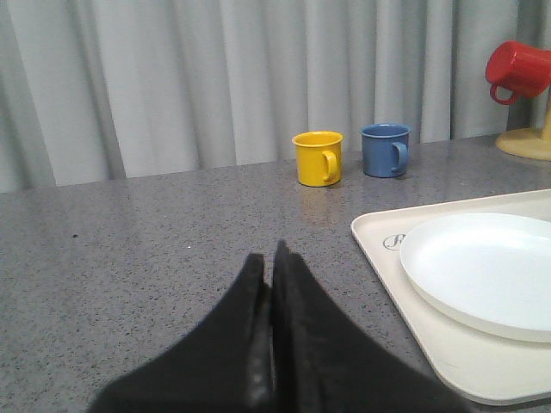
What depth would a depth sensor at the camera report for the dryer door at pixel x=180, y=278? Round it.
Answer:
No dryer door in view, so I can't say.
Locate the tabletop and estimate the distance from the camera (mm).
Answer:
x=156, y=249, 505 millimetres
Find the distance between the spot at pixel x=71, y=153 and the camera. No need to be exact.
Answer:
Approx. 727 millimetres
